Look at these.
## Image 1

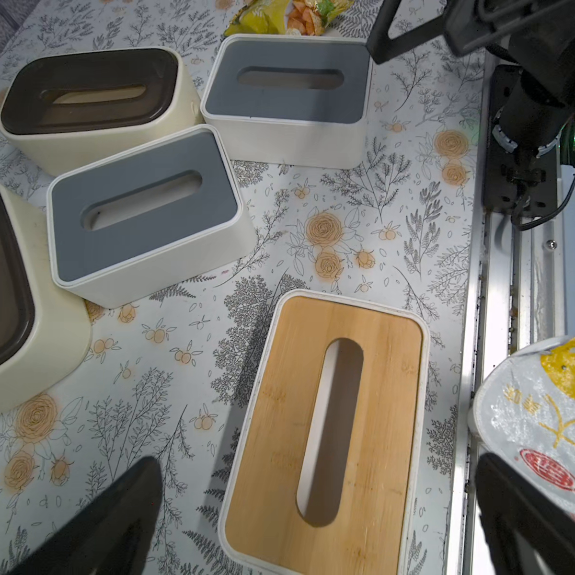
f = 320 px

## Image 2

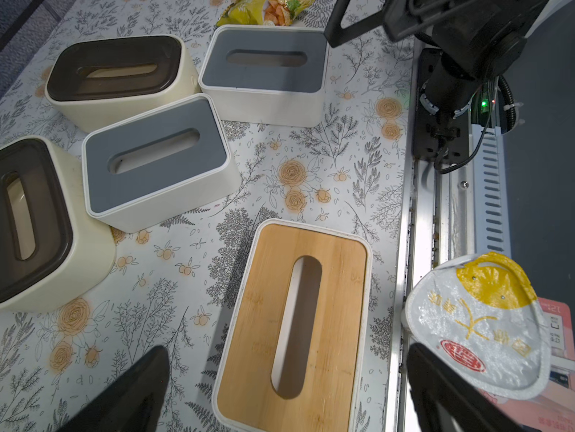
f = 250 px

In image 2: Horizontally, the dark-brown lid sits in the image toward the left.
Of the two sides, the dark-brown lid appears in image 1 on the left.
